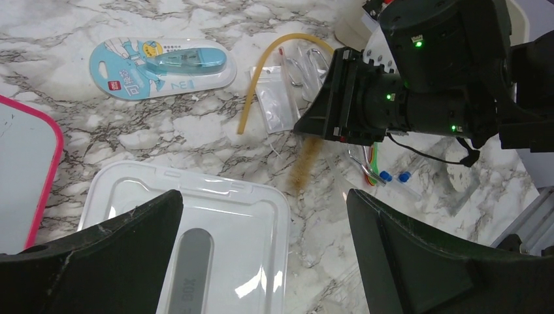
Is the blue correction-tape pack past the 10 cm mark from the gripper's fingertips when measured in a straight line? Yes or no?
Answer:
yes
Should the gripper move to the right or to the left in order to pull away from the lid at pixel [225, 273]?
Answer:
right
To reach the lid, which vertical direction in the picture must the blue correction-tape pack travel?
Answer:
down
